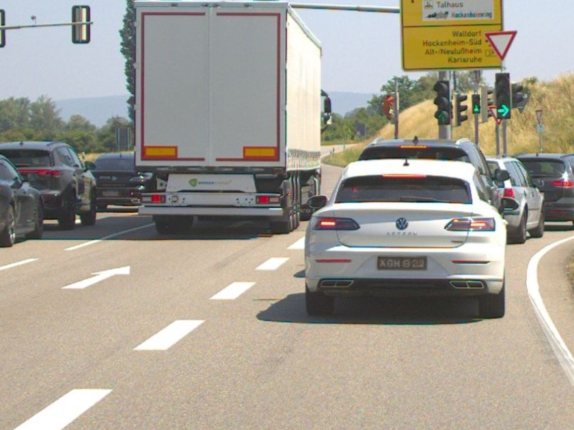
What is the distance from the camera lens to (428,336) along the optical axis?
63.1 feet

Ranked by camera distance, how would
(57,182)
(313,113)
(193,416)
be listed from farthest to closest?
(57,182)
(313,113)
(193,416)

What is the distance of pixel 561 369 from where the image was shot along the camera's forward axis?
16318 mm

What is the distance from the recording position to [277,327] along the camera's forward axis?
65.5 feet

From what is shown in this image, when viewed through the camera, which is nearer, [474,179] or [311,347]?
[311,347]

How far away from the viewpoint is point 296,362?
16.8m

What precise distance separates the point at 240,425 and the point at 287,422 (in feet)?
0.86

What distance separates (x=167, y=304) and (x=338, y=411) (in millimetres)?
9135

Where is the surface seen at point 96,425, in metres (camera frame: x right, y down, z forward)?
(-1.05, 1.15, 12.98)

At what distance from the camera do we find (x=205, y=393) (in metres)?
14.7

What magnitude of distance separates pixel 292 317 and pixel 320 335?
189cm

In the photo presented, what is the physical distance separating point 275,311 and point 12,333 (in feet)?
11.3

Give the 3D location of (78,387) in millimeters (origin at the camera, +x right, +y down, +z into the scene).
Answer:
(-1319, 1090, 14989)

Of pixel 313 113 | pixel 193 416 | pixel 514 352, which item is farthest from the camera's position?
pixel 313 113

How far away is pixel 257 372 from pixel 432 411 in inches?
98.3

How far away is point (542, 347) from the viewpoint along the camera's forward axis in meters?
18.1

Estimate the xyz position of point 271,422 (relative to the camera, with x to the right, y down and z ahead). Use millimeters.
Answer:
(-87, 1150, 13089)

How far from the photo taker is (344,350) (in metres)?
17.8

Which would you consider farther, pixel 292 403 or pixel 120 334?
pixel 120 334

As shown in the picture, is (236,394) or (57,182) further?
(57,182)

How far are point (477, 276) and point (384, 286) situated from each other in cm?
84

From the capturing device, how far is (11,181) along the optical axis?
35902 mm

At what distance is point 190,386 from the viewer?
15035mm
